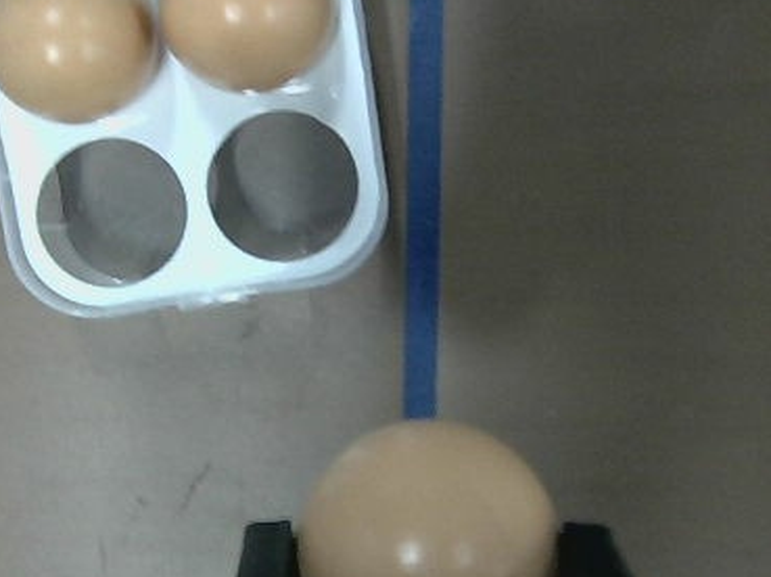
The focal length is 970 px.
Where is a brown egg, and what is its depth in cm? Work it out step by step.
Location: (429, 552)
Opposite edges: (300, 548), (554, 571)
Apparent size = sqrt((554 - 300)**2 + (571 - 548)**2) = 255 px
True size ~ 3.7 cm
Depth = focal length * true size / apparent size = 970 * 3.7 / 255 = 14.1 cm
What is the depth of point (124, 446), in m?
0.298
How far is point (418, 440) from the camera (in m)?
0.145
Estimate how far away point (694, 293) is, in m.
0.281
